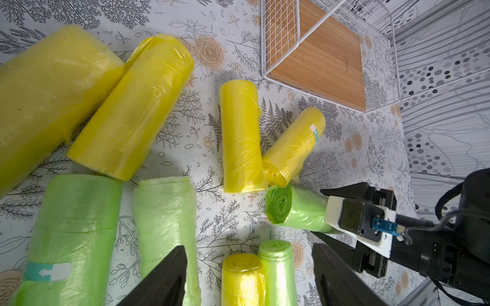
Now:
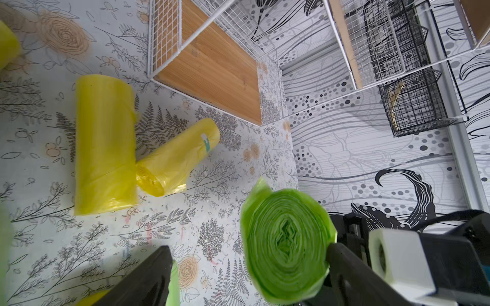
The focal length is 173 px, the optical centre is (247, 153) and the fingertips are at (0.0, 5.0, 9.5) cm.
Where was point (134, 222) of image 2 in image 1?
[255, 203]
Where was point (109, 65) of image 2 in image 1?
[235, 70]
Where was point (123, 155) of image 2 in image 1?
[254, 146]
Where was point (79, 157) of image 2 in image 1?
[225, 148]
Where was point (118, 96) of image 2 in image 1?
[248, 96]
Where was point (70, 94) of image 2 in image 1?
[214, 98]
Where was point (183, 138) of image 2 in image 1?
[295, 129]
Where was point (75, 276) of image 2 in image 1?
[223, 237]
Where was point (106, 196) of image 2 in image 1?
[247, 180]
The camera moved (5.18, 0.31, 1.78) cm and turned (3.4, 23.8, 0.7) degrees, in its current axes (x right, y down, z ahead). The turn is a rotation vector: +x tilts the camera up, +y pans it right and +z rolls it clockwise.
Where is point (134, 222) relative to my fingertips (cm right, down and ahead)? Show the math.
Match in image 1: (255, 203)
Lens distortion: small
Corrected for the turn = (255, 203) rotated by (-3.4, -23.8, -0.7) degrees = (180, 219)
Shift in x = 180 - 134 = 46 px
Pixels from centre = 180 - 247 = -67 px
Depth = (focal length * move right - pixels from centre * move ahead) / shift = (173 * 5.18 - (-67) * 1.78) / 46 = (896.14 - (-119.26)) / 46 = 1015.4 / 46 = 22.1 cm
Right of the camera: about -14.6 cm
Down from the camera: about 8.3 cm
From the fingertips = (right, down, depth) - fingertips = (-14.6, 8.3, 22.1) - (0.0, 5.0, 9.5) = (-14.6, 3.3, 12.6) cm
Is that point where the fingertips would close? no
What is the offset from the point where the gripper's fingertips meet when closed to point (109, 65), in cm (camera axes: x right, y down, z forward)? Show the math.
Match in image 1: (235, 70)
Lens distortion: small
Corrected for the turn = (235, 70) rotated by (-3.4, -23.8, -0.7) degrees = (156, 74)
Shift in x = 156 - 109 = 47 px
Pixels from centre = 156 - 247 = -91 px
Depth = (focal length * move right - pixels from centre * move ahead) / shift = (173 * 5.18 - (-91) * 1.78) / 47 = (896.14 - (-161.98)) / 47 = 1058.12 / 47 = 22.5 cm
Right of the camera: about -18.1 cm
Down from the camera: about -10.8 cm
From the fingertips = (right, down, depth) - fingertips = (-18.1, -10.8, 22.5) - (0.0, 5.0, 9.5) = (-18.1, -15.8, 13.0) cm
Is that point where the fingertips would close? no
